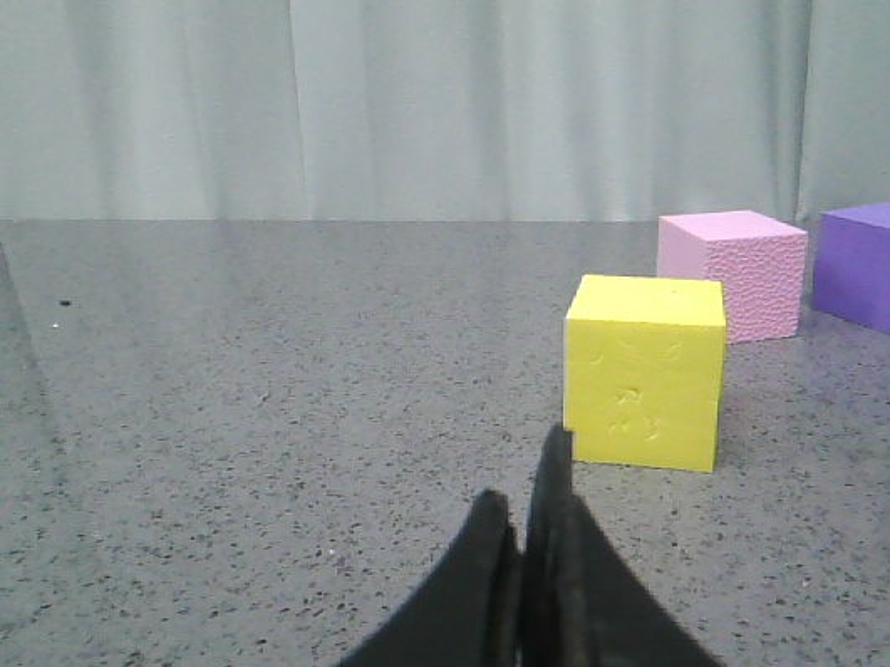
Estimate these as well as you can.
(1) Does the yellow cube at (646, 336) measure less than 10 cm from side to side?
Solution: yes
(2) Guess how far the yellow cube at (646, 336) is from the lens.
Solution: 12.2 in
